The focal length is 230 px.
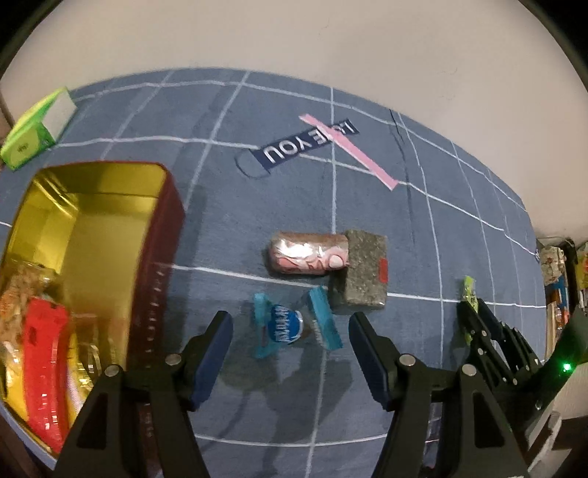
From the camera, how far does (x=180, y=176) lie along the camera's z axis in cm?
17.4

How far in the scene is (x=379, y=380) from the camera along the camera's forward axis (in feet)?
0.221

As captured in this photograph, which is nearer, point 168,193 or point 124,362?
point 124,362

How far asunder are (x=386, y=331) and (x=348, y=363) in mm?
42

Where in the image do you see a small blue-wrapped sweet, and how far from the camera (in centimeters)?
[290,324], 13.0 centimeters

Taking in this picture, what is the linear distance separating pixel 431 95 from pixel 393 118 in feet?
0.291

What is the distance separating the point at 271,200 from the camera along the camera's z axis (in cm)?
18.3

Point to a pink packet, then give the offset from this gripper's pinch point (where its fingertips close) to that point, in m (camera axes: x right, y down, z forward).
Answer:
[305,254], offset (0.010, -0.034, 0.010)

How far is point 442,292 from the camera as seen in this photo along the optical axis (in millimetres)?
189

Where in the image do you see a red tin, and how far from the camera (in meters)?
(162,257), 0.128 meters

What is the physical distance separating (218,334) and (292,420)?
0.099 meters

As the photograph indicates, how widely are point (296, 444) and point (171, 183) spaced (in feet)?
0.661

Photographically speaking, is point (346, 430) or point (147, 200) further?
point (147, 200)

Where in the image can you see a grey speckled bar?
(364,272)

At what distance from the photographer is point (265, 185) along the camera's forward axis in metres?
0.187

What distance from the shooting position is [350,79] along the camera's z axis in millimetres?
254

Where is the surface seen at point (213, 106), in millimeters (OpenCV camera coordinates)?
(-88, -170, 211)

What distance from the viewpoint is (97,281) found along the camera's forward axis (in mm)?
130

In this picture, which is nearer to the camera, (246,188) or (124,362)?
(124,362)

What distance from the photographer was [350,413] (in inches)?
5.39

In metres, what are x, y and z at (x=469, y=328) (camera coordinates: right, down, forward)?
(0.177, 0.074, 0.161)
